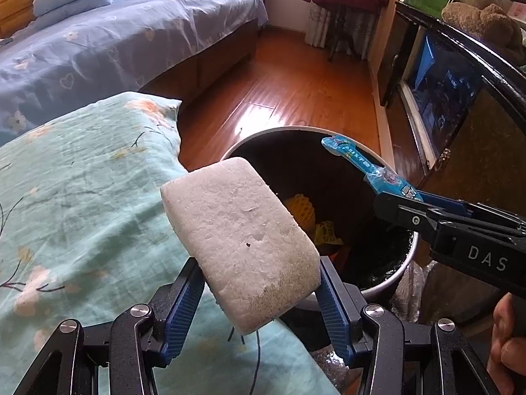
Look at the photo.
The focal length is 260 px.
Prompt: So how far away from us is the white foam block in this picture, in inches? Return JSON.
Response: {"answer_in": 3.9}

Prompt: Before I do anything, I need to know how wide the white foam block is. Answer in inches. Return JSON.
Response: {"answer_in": 1.8}

